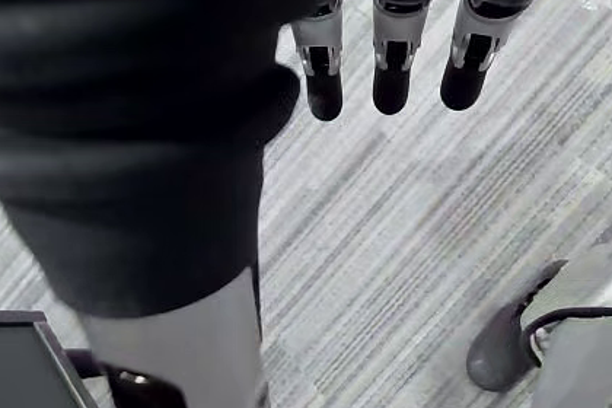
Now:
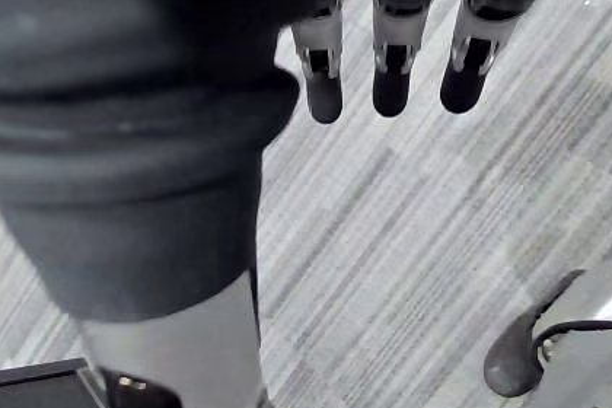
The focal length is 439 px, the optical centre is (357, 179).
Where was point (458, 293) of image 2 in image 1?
[440, 280]
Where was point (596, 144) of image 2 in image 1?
[586, 141]
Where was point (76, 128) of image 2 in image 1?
on the gripper
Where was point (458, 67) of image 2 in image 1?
on the gripper
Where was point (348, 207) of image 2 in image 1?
[336, 189]
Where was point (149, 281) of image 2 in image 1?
on the gripper
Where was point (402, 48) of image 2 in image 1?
on the gripper
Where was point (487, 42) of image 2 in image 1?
on the gripper
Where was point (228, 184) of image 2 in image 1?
on the gripper
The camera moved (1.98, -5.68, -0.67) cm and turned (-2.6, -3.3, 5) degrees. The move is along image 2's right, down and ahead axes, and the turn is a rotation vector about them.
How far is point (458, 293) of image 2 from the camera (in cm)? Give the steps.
Match in image 1: (440, 280)
Lens distortion: small
Corrected for the turn = (440, 280) rotated by (2.6, 3.3, -5) degrees = (473, 252)
Shift in y = 252 - 293 = -41 px
Pixels from centre = 252 - 179 = 73 px
Depth = (focal length · move down - pixels from centre · move ahead) / shift = (439 · (-5.68) - 73 · (-0.67)) / (-41) = (-2493.52 - (-48.91)) / (-41) = -2444.61 / (-41) = 59.6 cm
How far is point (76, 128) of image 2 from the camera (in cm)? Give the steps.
Match in image 1: it moves with the camera, so can't triangulate
Depth ≈ 5.5 cm
